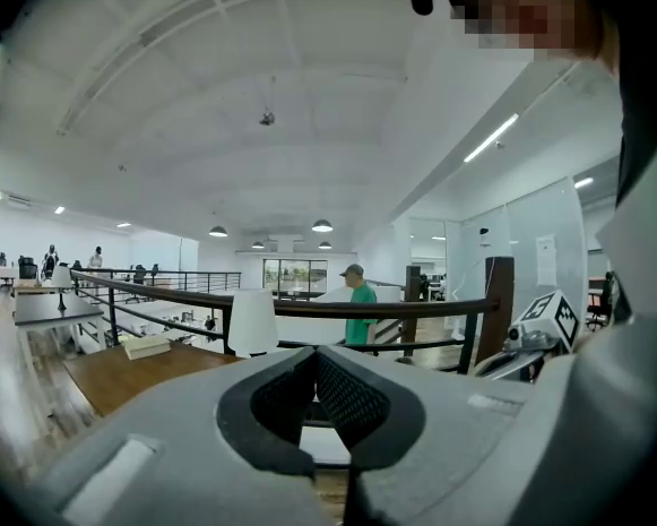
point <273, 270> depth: 702.1 centimetres
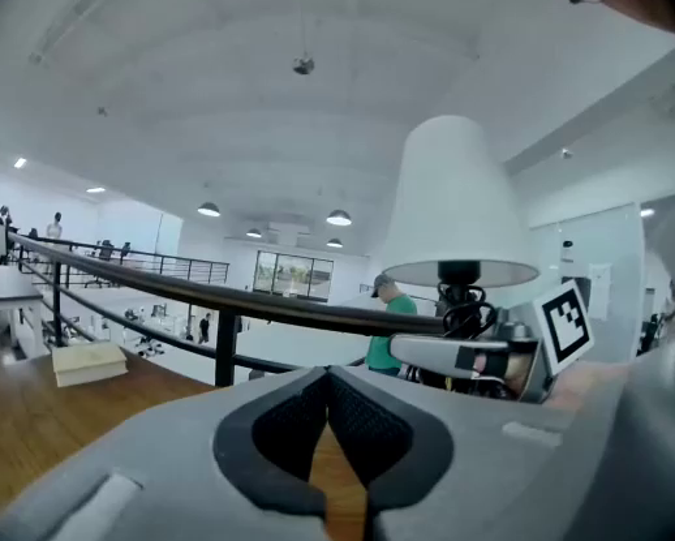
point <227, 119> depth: 267.5 centimetres
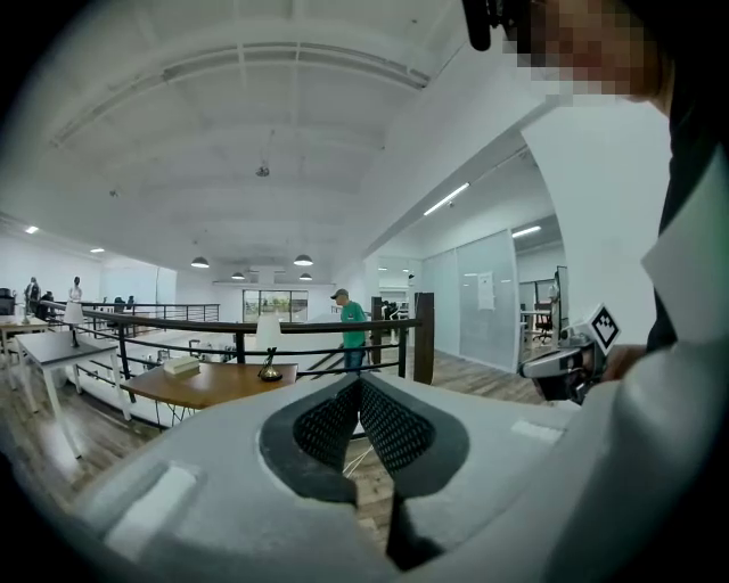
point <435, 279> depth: 412.8 centimetres
